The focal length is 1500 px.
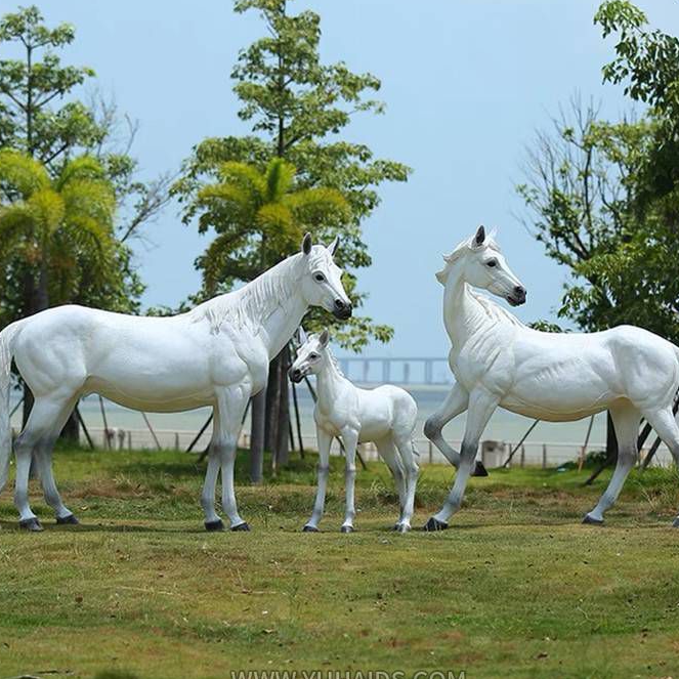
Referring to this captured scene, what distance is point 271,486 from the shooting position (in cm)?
1847

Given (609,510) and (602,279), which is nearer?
(609,510)

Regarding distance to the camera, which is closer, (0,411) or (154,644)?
(154,644)

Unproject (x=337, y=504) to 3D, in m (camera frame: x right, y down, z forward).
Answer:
(-0.02, 1.74, 15.86)

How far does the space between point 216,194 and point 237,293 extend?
30.8 feet

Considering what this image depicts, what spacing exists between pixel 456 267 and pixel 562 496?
18.6ft

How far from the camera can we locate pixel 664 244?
20244mm

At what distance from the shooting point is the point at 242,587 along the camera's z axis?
1041cm

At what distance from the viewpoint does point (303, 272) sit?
43.4 ft

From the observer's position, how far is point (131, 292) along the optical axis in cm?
3374

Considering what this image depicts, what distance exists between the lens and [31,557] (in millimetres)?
11347

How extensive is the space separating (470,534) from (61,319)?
3.96 meters

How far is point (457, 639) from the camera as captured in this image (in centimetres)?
918

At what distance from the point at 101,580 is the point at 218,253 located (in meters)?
12.7

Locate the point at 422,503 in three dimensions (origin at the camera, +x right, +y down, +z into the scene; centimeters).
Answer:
(89, 177, 1616)

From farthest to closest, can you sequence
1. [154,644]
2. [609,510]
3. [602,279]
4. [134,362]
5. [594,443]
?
[594,443], [602,279], [609,510], [134,362], [154,644]

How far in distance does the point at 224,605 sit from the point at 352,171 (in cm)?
1859

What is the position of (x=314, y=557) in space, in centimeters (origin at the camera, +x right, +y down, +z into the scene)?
(-18, 163, 1121)

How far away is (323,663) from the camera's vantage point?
858 centimetres

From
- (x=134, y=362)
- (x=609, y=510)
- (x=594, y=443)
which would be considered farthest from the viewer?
(x=594, y=443)

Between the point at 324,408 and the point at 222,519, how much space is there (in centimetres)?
164

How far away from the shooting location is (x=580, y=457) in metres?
29.4

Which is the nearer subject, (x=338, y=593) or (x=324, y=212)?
(x=338, y=593)
